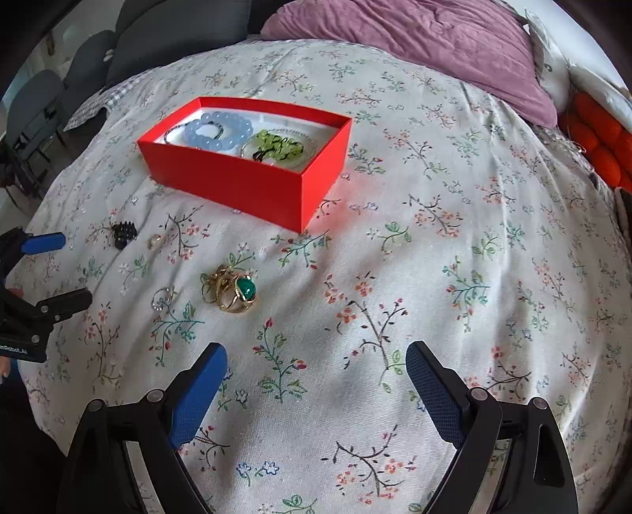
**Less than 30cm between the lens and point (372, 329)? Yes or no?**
yes

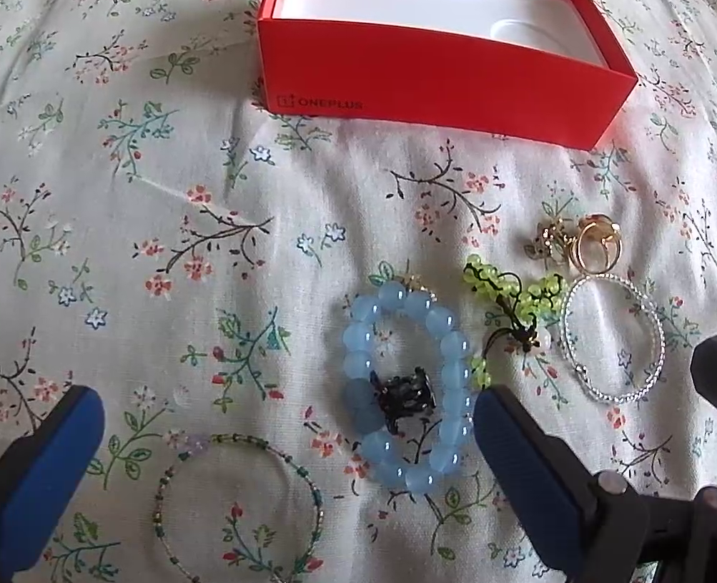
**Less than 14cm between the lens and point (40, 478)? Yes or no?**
yes

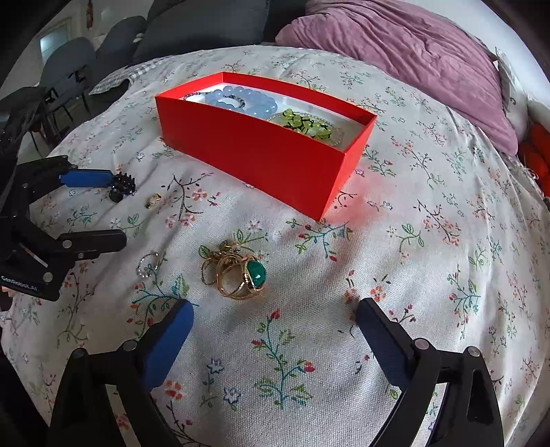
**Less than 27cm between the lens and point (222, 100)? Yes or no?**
yes

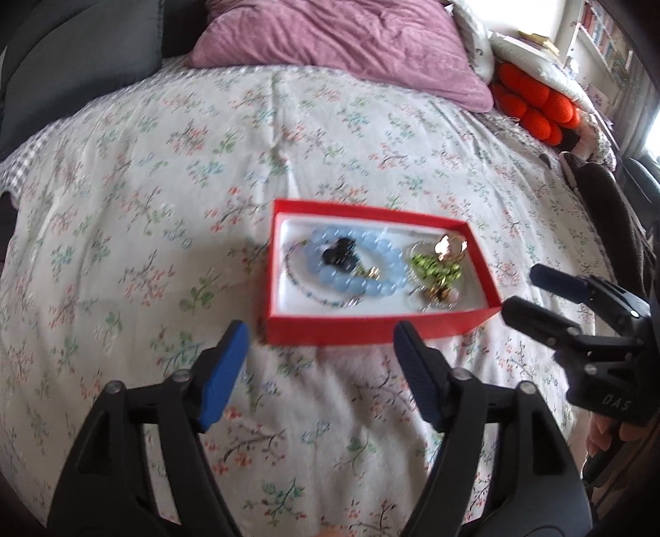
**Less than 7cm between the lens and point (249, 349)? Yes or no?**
no

